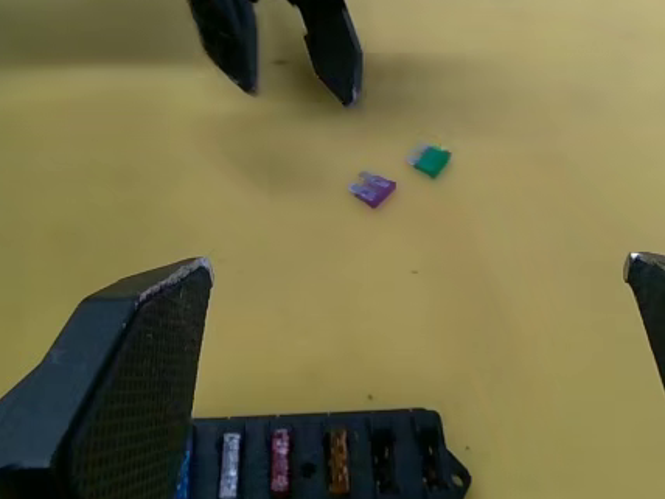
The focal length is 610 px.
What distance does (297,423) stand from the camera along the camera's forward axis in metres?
0.20

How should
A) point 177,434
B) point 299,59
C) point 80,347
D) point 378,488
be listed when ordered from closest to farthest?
point 80,347, point 177,434, point 378,488, point 299,59

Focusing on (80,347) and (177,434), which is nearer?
(80,347)

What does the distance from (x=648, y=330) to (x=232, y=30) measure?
0.692 ft

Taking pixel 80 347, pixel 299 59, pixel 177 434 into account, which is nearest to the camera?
pixel 80 347

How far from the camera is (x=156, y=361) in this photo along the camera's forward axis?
0.08 metres

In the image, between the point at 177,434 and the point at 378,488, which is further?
the point at 378,488

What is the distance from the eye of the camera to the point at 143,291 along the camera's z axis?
0.08 meters

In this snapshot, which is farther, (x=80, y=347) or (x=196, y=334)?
(x=196, y=334)

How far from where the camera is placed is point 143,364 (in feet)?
0.25

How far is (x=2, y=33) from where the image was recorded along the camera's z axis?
13.30 inches

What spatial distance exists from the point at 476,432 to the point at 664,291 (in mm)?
151

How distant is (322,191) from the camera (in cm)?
29.1

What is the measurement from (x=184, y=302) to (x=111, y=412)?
2.9 cm

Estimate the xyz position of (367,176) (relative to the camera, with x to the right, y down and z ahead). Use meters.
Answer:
(0.017, -0.036, 0.298)

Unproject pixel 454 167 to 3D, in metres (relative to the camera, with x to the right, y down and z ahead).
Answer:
(0.064, -0.043, 0.312)

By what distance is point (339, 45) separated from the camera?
0.32m

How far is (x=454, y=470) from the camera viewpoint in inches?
8.38

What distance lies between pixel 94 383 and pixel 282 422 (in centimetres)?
14.2

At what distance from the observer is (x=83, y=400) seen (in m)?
0.06

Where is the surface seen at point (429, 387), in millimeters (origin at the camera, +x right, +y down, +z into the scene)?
(38, 53, 237)

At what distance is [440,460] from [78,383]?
0.507 ft
